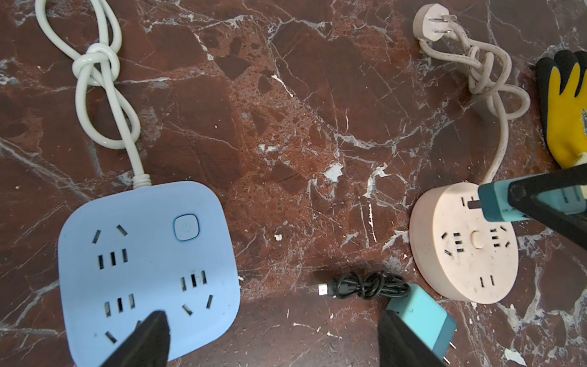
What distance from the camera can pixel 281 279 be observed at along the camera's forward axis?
0.745 feet

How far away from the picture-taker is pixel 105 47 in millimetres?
187

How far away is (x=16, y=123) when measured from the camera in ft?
0.59

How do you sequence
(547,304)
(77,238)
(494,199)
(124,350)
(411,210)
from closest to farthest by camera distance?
(124,350) → (77,238) → (494,199) → (411,210) → (547,304)

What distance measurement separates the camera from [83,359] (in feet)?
0.49

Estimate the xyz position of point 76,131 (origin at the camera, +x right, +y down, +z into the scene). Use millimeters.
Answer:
(-159, -35, 192)

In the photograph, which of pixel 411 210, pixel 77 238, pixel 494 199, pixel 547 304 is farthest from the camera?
pixel 547 304

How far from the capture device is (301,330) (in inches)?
8.88

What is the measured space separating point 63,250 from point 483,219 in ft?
1.09

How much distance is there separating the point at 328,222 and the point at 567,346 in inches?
11.61

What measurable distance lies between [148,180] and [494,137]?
0.39 meters

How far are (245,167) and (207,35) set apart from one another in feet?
0.40

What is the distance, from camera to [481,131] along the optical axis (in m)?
0.35

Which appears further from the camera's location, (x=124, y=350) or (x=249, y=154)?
(x=249, y=154)

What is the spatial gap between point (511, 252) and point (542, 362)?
117mm

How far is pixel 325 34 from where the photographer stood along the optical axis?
295mm

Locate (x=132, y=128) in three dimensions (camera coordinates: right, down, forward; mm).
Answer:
(-123, -39, 203)

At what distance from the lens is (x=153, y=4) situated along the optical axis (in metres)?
0.23

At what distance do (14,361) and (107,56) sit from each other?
0.621 feet

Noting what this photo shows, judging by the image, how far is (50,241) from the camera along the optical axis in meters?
0.17

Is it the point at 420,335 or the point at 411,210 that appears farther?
the point at 411,210

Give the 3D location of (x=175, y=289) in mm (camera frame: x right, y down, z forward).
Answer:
(-73, 61, 171)
